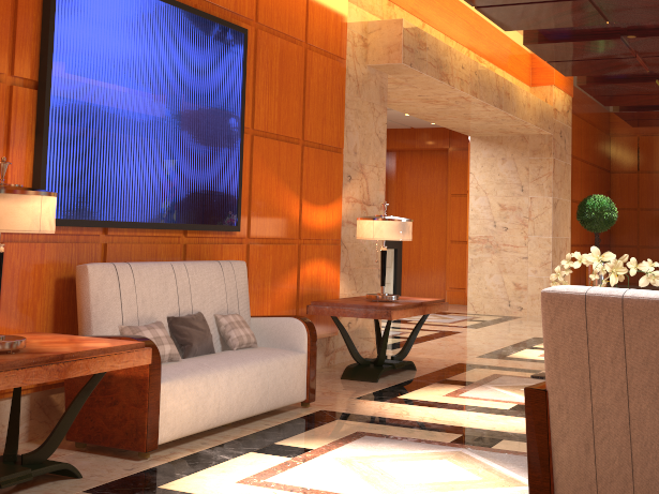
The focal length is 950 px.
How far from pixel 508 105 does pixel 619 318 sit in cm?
893

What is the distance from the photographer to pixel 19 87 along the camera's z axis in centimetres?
485

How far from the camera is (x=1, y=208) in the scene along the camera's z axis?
3795 mm

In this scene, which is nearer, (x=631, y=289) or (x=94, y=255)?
(x=631, y=289)

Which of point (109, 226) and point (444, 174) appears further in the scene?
point (444, 174)

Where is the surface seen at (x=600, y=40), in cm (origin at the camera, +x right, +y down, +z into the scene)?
(289, -220, 993)

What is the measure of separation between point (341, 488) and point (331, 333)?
12.9 ft

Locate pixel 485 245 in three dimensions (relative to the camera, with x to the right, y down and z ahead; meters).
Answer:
(2.42, -0.02, 14.69)

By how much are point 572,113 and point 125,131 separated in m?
13.0

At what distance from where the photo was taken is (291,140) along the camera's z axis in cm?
754

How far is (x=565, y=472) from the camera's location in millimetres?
3629

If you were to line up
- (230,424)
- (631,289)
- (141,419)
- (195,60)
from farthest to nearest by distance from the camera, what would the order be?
(195,60) > (230,424) > (141,419) > (631,289)

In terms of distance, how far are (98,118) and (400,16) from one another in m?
4.98

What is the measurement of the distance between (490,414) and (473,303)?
8589 millimetres

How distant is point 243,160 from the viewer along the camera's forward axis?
6.85 meters

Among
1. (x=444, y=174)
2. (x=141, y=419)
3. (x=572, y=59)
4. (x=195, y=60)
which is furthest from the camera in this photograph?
(x=444, y=174)

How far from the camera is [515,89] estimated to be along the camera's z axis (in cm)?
1229

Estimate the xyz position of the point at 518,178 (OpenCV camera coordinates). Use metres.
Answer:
(2.89, -1.05, 14.46)

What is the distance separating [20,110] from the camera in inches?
191

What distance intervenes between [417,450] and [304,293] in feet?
9.14

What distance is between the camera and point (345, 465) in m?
4.79

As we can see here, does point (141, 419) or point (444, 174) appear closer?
point (141, 419)

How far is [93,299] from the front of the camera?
5055 millimetres
